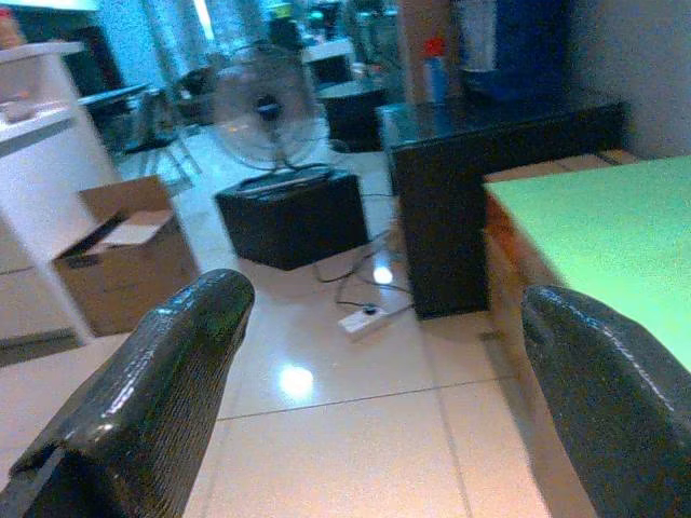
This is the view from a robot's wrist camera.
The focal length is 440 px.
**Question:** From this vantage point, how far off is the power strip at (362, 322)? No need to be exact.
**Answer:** Roughly 127 cm.

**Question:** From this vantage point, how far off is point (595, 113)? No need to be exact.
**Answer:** Roughly 98 cm.

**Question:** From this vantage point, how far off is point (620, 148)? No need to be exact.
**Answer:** Roughly 101 cm.

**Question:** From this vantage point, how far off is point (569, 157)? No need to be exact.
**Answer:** Roughly 103 cm.

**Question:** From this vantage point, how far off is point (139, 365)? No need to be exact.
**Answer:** Roughly 7 cm.

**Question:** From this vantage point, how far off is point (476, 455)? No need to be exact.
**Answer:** Roughly 91 cm.

